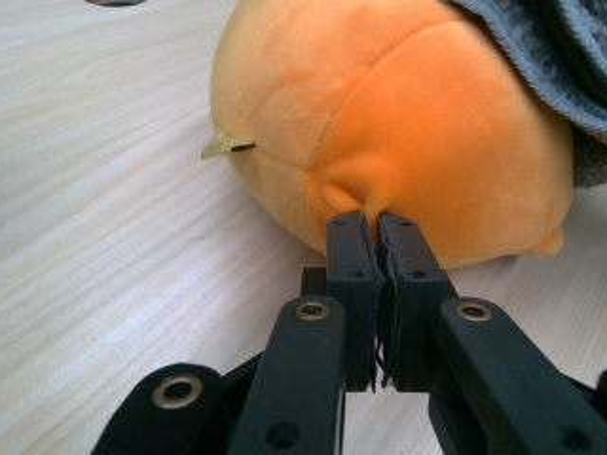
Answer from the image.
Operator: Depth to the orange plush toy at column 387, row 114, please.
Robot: Roughly 4.5 inches.
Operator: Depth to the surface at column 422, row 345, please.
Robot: Roughly 3.0 inches.
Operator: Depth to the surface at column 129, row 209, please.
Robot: Roughly 7.2 inches.
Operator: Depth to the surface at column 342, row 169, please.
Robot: Roughly 4.0 inches.
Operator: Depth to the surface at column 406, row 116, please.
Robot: Roughly 4.4 inches.
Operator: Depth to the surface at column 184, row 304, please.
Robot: Roughly 6.2 inches.
